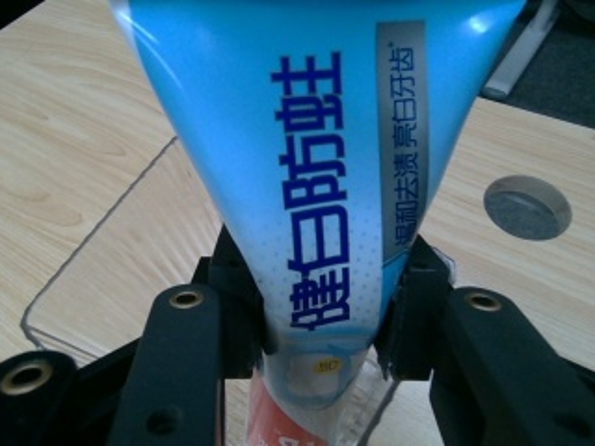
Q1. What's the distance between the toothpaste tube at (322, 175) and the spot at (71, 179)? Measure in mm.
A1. Approximately 297 mm

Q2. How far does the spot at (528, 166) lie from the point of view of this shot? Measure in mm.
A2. Approximately 275 mm

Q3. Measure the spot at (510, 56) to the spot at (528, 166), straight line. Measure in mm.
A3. Approximately 1184 mm

